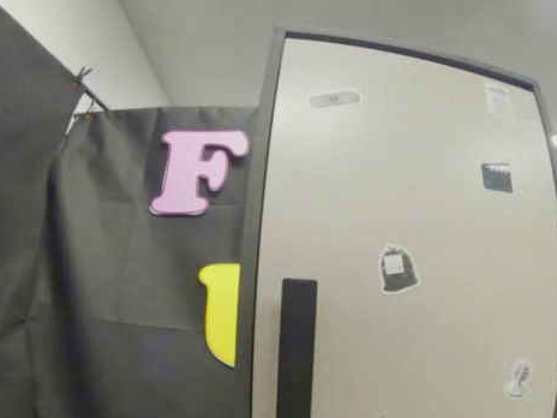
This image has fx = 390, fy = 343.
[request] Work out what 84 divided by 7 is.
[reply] It's 12.
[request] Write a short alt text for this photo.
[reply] A pale panel with a dark frame and scattered stickers stands in front of a dark curtain with colourful letters.
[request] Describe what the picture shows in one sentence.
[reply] A light-coloured, dark-framed panel with a dark vertical handle and several stickers partly covers a dark curtain bearing a pink F and a yellow shape that is cut off from view.
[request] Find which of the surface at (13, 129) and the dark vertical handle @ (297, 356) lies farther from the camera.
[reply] the surface at (13, 129)
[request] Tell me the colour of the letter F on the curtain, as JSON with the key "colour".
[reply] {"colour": "pink"}
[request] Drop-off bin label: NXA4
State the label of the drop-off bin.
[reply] The drop-off bin is labelled NXA4.
